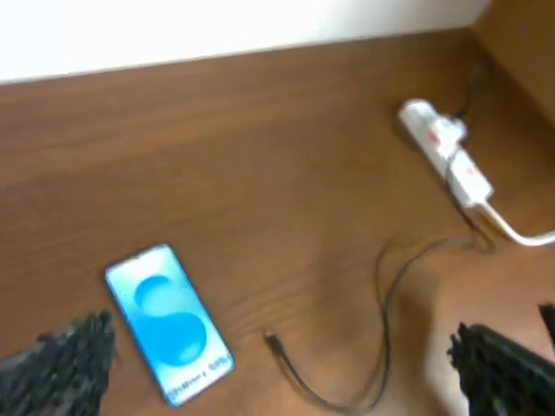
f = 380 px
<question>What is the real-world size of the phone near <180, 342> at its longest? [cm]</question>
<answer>15.9 centimeters</answer>
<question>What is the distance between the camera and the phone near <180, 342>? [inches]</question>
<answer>15.3 inches</answer>
